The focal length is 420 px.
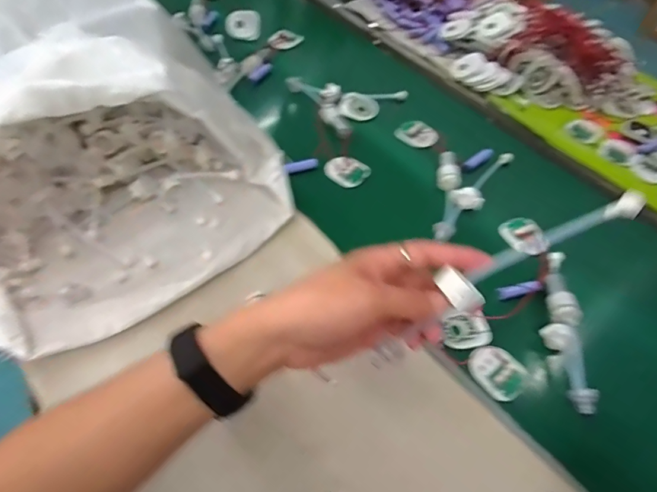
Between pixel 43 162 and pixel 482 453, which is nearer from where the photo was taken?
pixel 482 453

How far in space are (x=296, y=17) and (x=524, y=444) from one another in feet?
3.412

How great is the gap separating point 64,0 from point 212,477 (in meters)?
0.489

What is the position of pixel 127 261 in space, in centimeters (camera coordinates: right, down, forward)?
(-24.2, 1.9, 51.0)

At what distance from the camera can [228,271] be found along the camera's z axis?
1.686 ft

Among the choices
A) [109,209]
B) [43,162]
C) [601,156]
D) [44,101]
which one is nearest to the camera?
[44,101]

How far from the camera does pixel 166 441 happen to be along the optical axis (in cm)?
29.0

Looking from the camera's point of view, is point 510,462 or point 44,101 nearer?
point 44,101

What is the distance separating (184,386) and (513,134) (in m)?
0.641

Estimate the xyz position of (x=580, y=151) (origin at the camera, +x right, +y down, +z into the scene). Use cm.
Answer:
(40.7, -15.2, 68.6)

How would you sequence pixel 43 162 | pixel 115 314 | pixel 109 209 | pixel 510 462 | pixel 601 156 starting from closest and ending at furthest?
1. pixel 510 462
2. pixel 115 314
3. pixel 43 162
4. pixel 109 209
5. pixel 601 156

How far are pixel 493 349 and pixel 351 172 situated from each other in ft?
1.018

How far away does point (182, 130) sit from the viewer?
564mm

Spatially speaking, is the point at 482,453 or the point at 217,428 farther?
the point at 482,453

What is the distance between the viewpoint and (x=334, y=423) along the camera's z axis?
0.419 meters

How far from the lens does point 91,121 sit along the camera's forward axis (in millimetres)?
530

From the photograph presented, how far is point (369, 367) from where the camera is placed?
1.478 feet

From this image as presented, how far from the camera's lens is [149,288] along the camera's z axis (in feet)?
1.585

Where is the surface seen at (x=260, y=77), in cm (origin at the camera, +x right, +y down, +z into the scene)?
(-12.1, -29.9, 76.0)

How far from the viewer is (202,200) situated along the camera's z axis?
1.846 feet

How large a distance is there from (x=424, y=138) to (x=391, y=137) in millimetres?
53

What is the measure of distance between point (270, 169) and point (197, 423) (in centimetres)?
32.7

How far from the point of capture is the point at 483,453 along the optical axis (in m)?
0.419
